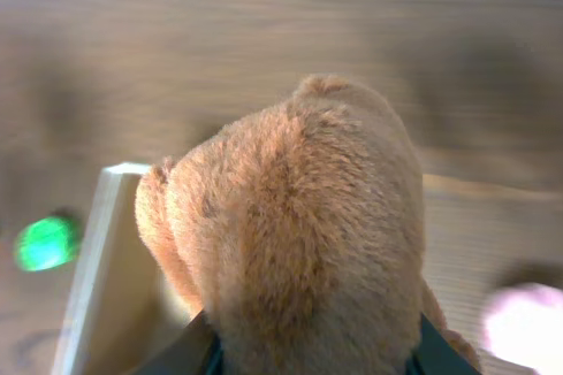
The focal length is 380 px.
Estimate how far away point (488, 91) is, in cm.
34.5
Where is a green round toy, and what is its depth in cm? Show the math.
Position in the image: (47, 247)
Edge pixels: (38, 221), (53, 267)
Size in pixels = √((53 − 38)² + (267 − 221)²) = 48 px
Real size ≈ 5.2 cm
Distance from the camera = focal length × real size / size in pixels = 380 × 5.2 / 48 = 41.2 cm
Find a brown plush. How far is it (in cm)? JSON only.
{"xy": [282, 223], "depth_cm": 7.9}
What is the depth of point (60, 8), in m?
0.486
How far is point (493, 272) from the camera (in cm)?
31.7
